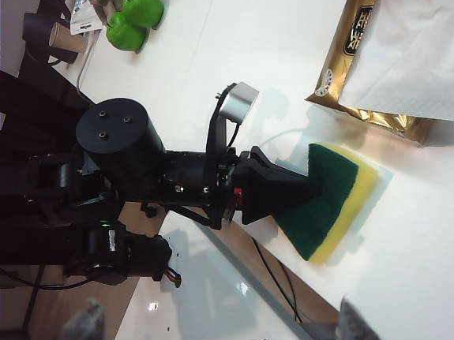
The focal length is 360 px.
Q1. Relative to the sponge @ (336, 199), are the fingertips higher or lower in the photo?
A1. In the photo, the fingertips appear lower than the sponge @ (336, 199).

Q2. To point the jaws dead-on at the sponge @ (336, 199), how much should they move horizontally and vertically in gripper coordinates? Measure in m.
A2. Move 0.076 metres right and 0.112 metres down.

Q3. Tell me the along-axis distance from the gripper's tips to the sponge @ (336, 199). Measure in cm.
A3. Something like 19.7 centimetres.

